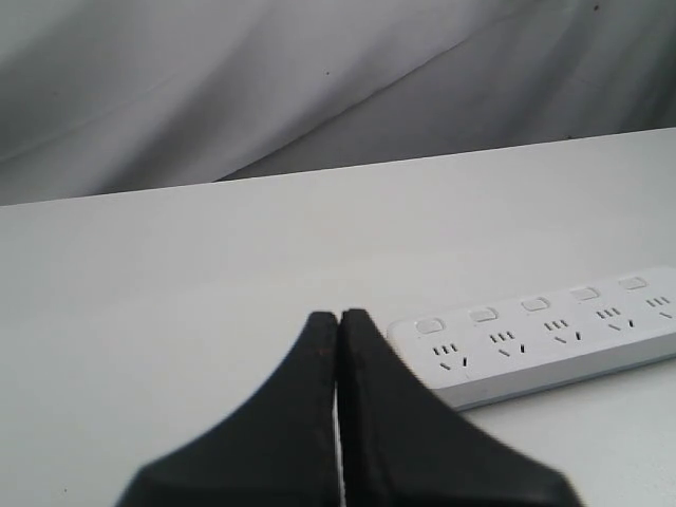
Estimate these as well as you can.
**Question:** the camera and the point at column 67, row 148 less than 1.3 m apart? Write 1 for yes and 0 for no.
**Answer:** 1

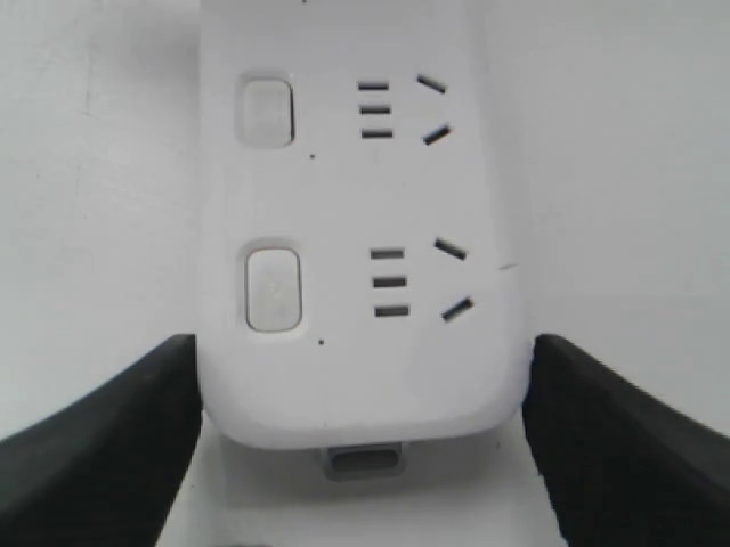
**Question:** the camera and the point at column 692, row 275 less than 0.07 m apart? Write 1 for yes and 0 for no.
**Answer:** 0

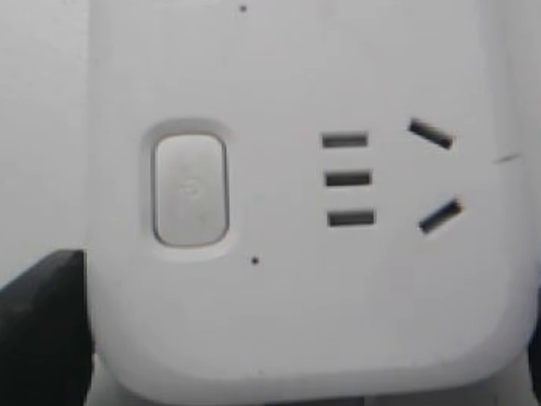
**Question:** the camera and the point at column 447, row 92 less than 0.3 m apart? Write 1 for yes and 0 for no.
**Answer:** 1

